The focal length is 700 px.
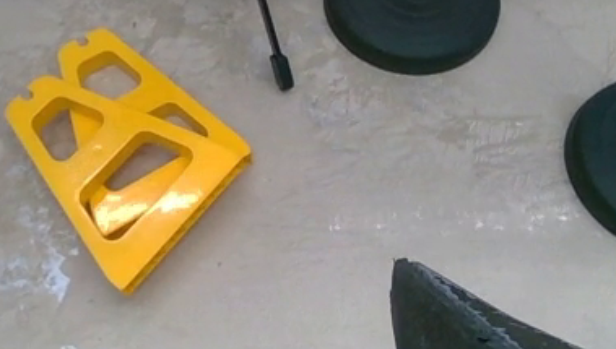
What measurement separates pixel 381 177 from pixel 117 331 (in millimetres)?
170

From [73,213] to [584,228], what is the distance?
0.910ft

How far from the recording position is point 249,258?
0.383 m

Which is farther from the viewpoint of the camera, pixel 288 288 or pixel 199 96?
pixel 199 96

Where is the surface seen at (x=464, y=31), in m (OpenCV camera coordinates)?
(0.093, -0.087, 0.436)

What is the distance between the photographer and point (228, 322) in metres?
0.368

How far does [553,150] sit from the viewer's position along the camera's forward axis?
42.3 centimetres

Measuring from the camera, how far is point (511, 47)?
452 millimetres

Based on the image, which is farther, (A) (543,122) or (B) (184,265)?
(A) (543,122)

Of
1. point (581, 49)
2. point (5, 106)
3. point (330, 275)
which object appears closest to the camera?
point (330, 275)

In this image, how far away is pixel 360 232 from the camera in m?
0.394

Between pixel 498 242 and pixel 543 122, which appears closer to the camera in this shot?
pixel 498 242

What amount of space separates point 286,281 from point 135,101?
0.135 meters

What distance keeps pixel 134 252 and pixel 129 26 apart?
0.167 m

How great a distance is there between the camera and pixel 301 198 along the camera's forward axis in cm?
40.0

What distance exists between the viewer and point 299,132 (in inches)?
16.40

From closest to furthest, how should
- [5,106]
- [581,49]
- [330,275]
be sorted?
[330,275] → [5,106] → [581,49]

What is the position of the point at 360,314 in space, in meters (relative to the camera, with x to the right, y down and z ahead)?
(0.026, 0.073, 0.375)

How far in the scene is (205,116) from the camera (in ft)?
1.306

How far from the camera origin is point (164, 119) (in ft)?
1.340

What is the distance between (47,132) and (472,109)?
0.250 m

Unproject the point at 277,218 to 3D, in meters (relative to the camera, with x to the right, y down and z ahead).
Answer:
(-0.019, 0.024, 0.394)

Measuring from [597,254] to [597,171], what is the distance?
0.045m
